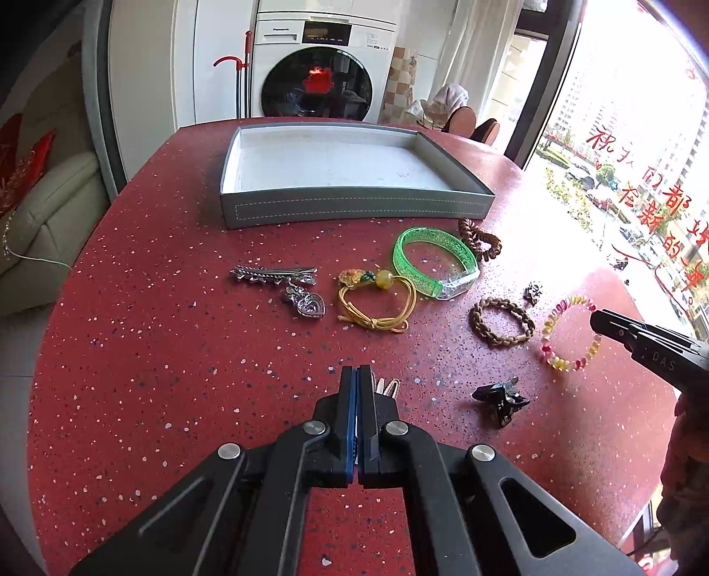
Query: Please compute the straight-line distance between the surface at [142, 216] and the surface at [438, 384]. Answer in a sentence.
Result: The estimated distance from the surface at [438, 384] to the surface at [142, 216] is 331 mm.
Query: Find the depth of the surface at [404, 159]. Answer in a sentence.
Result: Relative to the camera, the surface at [404, 159] sits at a depth of 366 mm.
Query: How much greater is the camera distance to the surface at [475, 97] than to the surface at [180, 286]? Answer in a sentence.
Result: The additional distance from the camera to the surface at [475, 97], beyond the surface at [180, 286], is 697 mm.
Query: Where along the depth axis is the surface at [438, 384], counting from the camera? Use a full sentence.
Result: The distance from the camera to the surface at [438, 384] comes out to 164 mm.
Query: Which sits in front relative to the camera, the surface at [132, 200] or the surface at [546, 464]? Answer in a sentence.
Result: Comparing how far the surface at [132, 200] and the surface at [546, 464] are from the camera, the nearer is the surface at [546, 464].
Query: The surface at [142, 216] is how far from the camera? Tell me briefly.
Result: The scene depth at the surface at [142, 216] is 222 mm.
